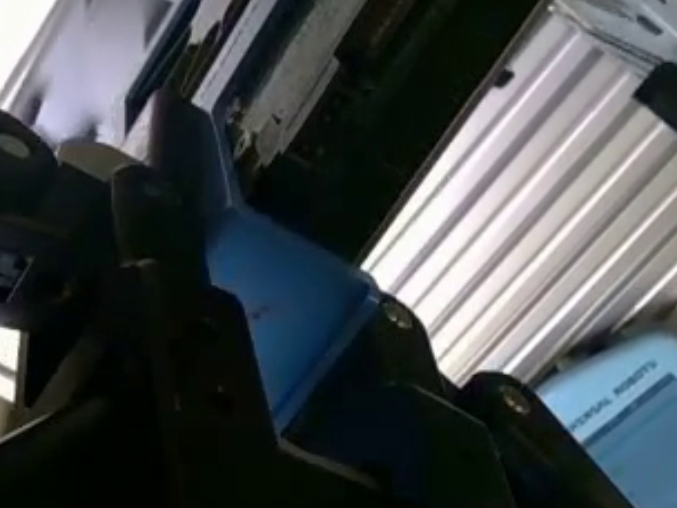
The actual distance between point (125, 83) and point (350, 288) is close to 35cm.
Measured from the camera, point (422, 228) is 53cm away.
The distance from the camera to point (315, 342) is 13cm.
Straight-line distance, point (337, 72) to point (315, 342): 4cm.
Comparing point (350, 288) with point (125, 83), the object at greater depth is point (125, 83).
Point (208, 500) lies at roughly 7cm from the camera.
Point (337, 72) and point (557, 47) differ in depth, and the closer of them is point (337, 72).
